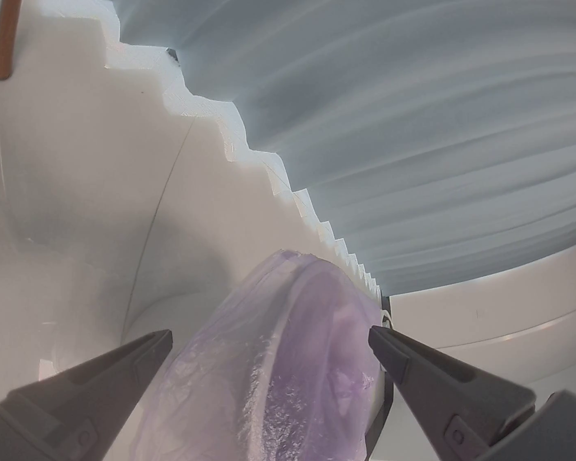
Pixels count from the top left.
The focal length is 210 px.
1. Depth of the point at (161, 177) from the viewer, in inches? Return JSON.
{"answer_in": 12.2}
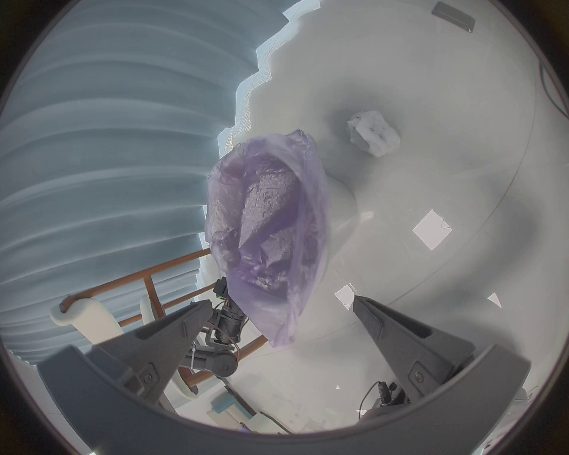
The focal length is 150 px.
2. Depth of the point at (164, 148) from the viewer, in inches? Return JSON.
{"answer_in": 16.6}
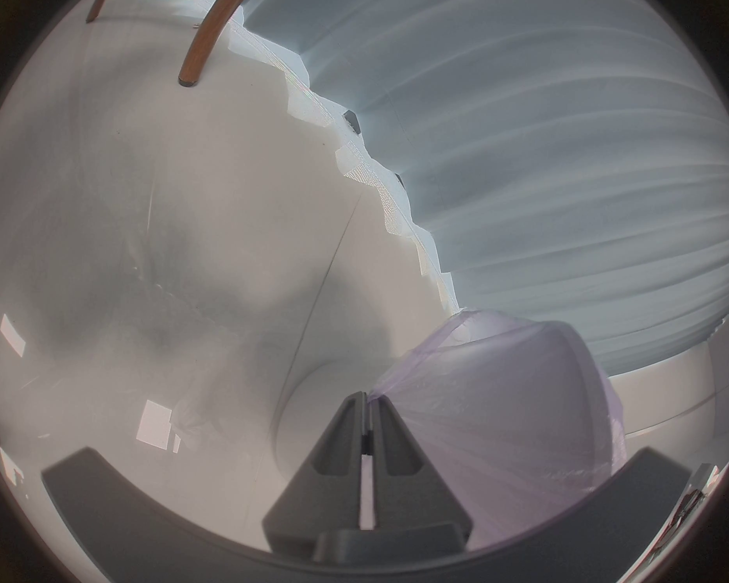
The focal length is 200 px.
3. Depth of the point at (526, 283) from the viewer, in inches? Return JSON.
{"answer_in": 22.9}
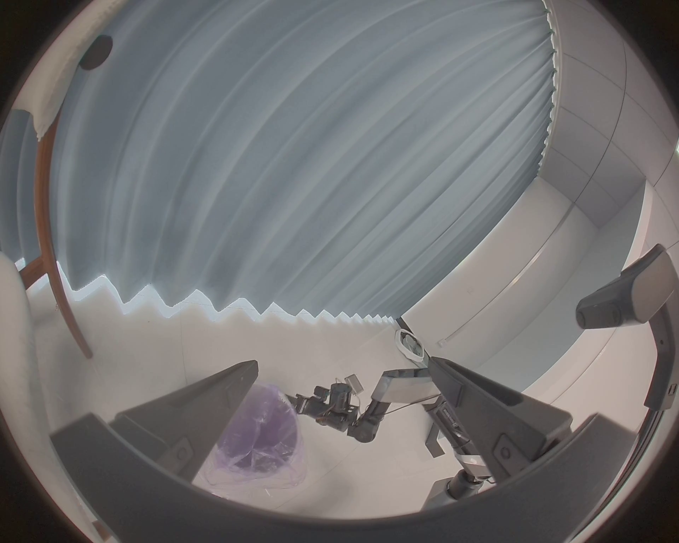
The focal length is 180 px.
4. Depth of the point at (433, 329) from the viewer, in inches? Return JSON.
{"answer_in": 77.9}
